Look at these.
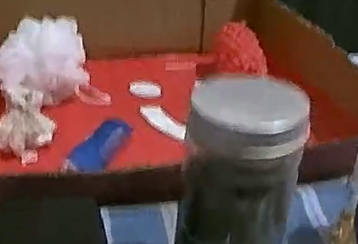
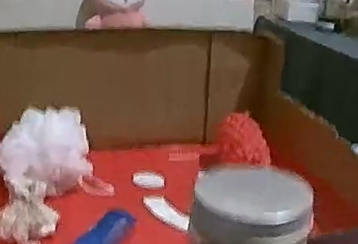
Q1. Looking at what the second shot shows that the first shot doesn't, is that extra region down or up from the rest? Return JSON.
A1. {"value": "up"}

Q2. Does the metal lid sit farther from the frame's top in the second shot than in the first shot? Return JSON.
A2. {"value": "yes"}

